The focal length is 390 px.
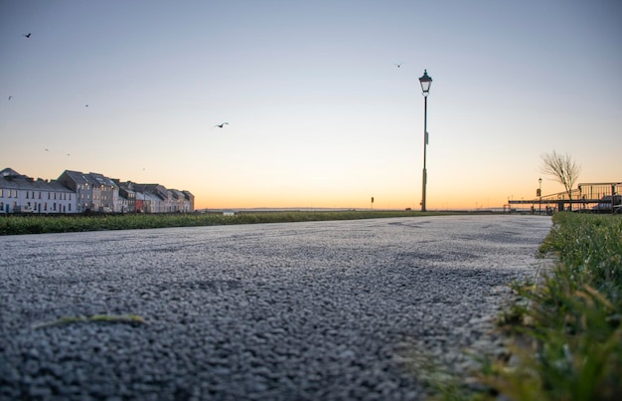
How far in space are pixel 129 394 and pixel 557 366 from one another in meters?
1.41

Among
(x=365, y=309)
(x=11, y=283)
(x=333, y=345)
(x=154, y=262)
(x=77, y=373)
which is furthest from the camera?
(x=154, y=262)

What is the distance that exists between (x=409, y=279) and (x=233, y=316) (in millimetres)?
1706

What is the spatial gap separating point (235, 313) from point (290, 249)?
3.18 meters

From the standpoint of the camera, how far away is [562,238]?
17.6ft

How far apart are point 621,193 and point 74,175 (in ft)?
279

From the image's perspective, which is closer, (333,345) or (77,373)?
(77,373)

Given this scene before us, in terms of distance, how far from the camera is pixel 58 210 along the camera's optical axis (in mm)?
72750

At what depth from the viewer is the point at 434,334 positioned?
1.92 m

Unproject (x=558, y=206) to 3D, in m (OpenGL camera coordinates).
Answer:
(22.13, -0.53, -35.09)

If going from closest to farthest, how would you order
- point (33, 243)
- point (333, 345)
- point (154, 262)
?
point (333, 345) → point (154, 262) → point (33, 243)

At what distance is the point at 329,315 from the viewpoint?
7.21 feet

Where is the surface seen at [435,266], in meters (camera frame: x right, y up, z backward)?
(1.29, -0.68, -4.05)

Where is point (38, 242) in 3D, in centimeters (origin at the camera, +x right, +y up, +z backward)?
(-471, -72, -680)

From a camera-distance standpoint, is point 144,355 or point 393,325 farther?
point 393,325

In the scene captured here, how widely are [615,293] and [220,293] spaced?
231cm

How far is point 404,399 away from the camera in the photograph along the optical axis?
1.30 metres

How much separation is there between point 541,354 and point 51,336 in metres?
2.06

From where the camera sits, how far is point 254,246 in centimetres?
581

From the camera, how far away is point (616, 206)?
64.1 feet

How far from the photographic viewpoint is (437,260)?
4504 millimetres

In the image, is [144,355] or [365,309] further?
[365,309]

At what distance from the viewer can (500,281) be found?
10.8 feet
